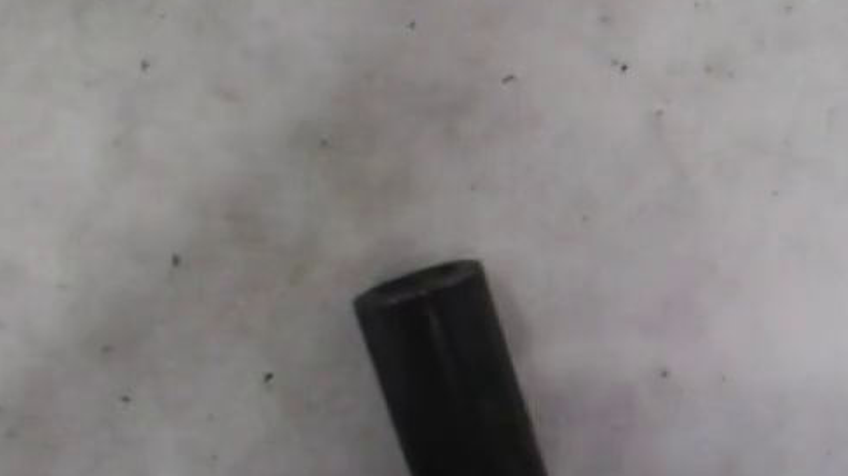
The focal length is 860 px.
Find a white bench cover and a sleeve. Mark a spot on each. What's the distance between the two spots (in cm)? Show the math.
White bench cover: pixel (39, 161), depth ≈ 11.0 cm
Sleeve: pixel (452, 400), depth ≈ 10.9 cm
Offset in the image plane ≈ 6.1 cm
Depth offset = 11.0 - 10.9 = 0.1 cm
Distance = sqrt(offset in the image plane^2 + depth offset^2) = sqrt(6.1^2 + 0.1^2) = 6.1 cm
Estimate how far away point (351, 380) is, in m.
0.121
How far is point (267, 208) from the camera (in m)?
0.115
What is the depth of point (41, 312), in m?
0.113
